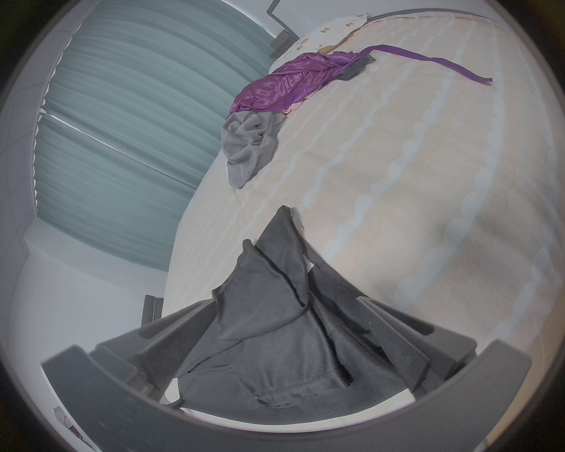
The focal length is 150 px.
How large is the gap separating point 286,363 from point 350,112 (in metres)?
0.335

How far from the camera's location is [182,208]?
155.7 centimetres

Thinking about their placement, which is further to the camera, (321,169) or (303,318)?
(321,169)

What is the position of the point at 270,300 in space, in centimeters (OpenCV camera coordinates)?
(-1.4, 8.3, 16.2)

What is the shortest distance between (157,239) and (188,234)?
1472 mm

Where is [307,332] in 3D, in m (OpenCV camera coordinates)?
(0.022, 0.094, 0.119)

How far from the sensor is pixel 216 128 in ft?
3.986

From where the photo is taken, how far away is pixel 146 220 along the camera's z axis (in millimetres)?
1454

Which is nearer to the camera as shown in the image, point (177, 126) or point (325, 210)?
point (325, 210)

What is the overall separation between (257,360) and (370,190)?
21.8cm

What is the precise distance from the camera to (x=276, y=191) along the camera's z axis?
25.2cm

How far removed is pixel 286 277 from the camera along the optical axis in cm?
16.3

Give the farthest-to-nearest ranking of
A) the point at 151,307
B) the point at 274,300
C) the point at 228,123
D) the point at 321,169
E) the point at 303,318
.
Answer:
the point at 151,307
the point at 228,123
the point at 321,169
the point at 274,300
the point at 303,318

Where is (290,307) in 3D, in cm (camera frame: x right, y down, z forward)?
(0.8, 7.6, 13.3)

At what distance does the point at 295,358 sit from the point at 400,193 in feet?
0.578

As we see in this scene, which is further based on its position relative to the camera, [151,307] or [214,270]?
[151,307]

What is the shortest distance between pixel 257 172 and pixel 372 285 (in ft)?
1.033

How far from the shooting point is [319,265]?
15.0 centimetres

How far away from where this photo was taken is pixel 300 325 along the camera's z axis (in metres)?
0.127

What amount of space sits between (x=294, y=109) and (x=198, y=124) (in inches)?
50.91

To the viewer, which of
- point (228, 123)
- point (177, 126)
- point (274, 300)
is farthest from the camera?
point (177, 126)

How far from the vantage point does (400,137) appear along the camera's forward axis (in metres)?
0.124

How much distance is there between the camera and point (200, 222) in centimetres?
60.6
